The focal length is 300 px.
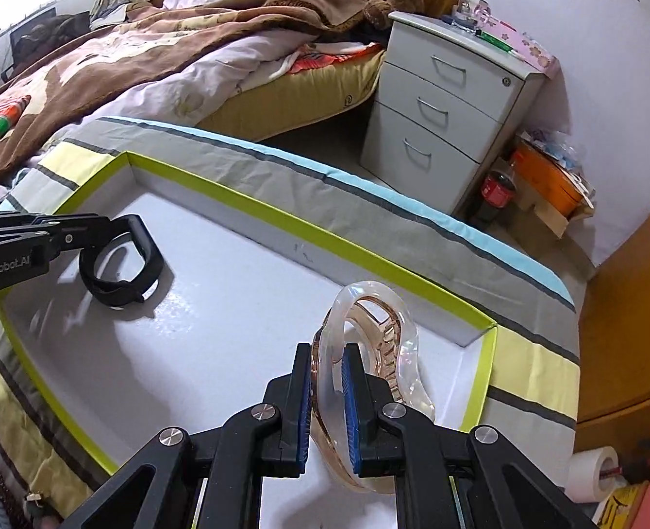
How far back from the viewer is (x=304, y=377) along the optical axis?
0.09 m

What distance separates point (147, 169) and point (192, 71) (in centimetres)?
42.2

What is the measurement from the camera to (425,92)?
27.41 inches

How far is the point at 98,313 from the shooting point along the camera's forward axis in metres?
0.14

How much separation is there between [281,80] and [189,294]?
2.164 ft

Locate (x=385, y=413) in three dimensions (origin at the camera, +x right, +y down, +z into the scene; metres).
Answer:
(0.016, 0.040, 0.072)

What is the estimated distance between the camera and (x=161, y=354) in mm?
137

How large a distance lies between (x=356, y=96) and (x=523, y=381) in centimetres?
85.7

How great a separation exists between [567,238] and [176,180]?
4.444ft

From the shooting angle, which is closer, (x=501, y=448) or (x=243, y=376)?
(x=501, y=448)

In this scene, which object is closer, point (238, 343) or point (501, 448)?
point (501, 448)

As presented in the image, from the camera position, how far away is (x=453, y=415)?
5.13 inches

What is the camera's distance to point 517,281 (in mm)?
199

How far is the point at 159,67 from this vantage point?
501 mm

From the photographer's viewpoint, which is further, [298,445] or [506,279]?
[506,279]

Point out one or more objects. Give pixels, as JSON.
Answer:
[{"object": "hair tie", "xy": [11, 506]}]

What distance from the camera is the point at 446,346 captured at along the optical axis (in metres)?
0.16

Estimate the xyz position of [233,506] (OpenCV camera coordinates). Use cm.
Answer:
(-1.7, 4.5, 4.0)
